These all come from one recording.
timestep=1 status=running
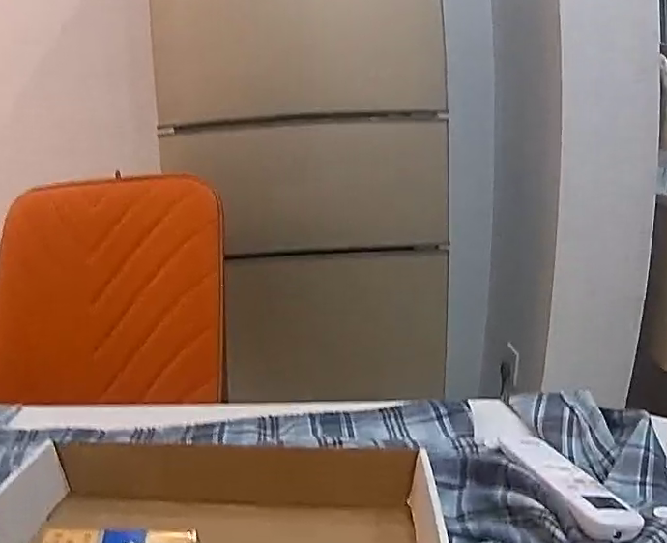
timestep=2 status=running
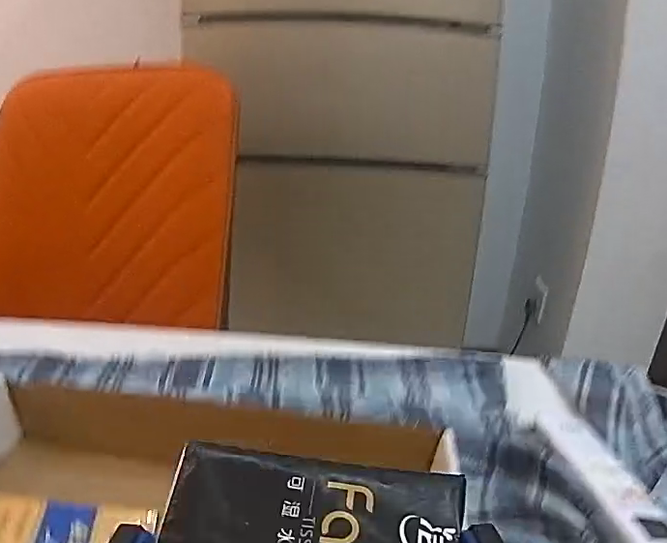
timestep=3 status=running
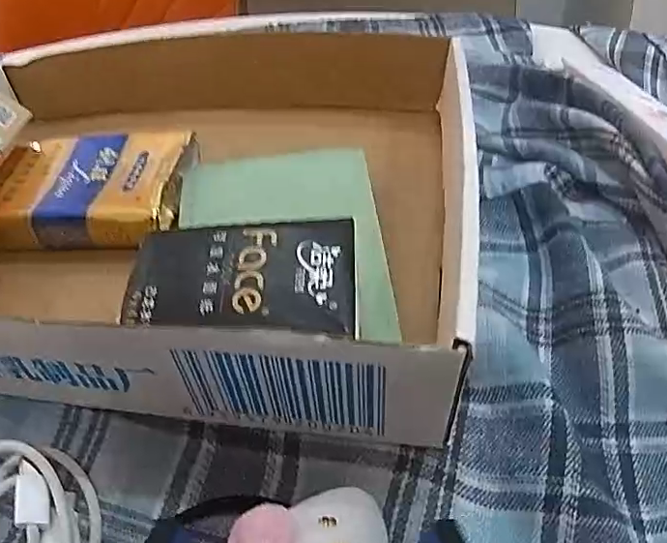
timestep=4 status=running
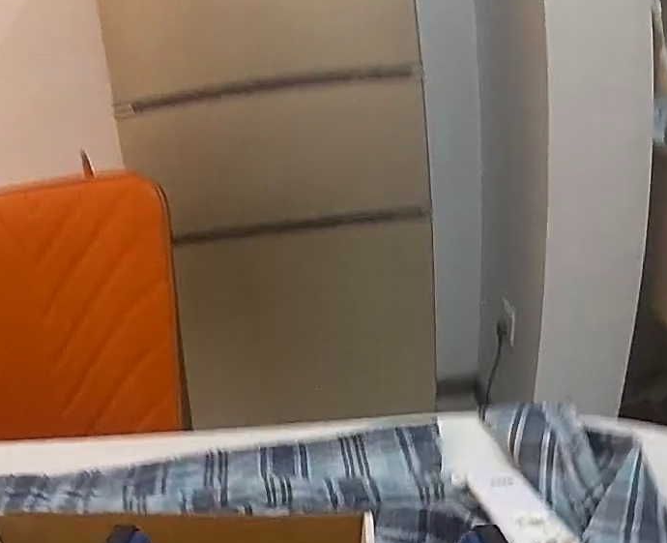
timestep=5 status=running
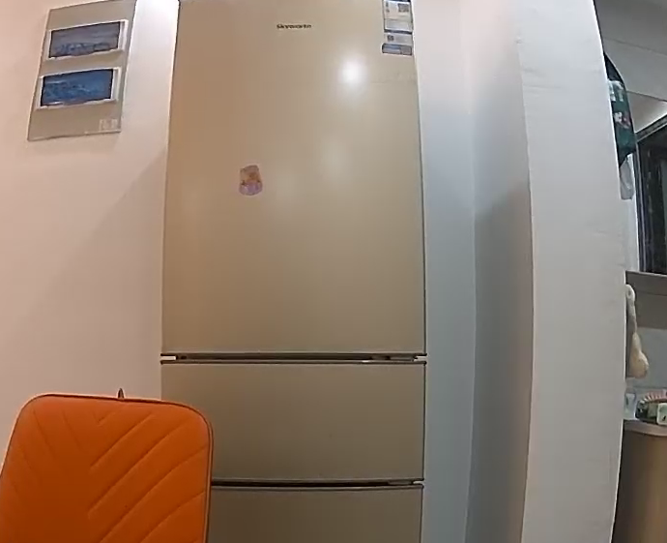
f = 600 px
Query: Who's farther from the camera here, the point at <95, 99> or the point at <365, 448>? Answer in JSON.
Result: {"estimate": "point at <95, 99>"}
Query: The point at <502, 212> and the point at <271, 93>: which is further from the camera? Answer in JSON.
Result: {"estimate": "point at <502, 212>"}
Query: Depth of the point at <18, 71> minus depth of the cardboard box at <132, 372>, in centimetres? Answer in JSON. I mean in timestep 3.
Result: {"estimate_cm": 14.3}
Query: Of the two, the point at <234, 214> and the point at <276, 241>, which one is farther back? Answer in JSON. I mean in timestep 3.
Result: {"estimate": "point at <234, 214>"}
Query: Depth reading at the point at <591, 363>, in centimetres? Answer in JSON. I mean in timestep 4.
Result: {"estimate_cm": 123.5}
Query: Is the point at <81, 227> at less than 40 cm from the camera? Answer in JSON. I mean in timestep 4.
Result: {"estimate": false}
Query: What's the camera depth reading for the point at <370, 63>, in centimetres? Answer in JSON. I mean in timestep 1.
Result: {"estimate_cm": 101.2}
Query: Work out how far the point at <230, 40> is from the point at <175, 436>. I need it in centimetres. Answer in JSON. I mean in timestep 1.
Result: {"estimate_cm": 78.3}
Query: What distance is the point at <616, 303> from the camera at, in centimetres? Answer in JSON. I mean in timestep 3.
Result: {"estimate_cm": 17.2}
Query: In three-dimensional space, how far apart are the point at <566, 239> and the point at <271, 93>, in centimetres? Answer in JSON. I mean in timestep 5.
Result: {"estimate_cm": 71.3}
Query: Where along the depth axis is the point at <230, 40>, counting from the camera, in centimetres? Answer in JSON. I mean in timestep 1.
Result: {"estimate_cm": 99.2}
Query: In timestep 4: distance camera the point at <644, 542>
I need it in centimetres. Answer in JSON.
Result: {"estimate_cm": 27.4}
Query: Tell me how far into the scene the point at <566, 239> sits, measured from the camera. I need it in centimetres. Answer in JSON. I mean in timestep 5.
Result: {"estimate_cm": 127.0}
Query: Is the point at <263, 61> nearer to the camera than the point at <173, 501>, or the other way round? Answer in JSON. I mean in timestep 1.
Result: {"estimate": "point at <173, 501>"}
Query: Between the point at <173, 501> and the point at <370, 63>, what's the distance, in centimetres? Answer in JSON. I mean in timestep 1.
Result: {"estimate_cm": 86.0}
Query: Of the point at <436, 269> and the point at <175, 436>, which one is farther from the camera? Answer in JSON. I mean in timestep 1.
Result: {"estimate": "point at <436, 269>"}
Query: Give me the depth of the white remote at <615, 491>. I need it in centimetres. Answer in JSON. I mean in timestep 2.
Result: {"estimate_cm": 25.1}
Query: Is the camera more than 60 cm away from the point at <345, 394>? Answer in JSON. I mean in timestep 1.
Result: {"estimate": true}
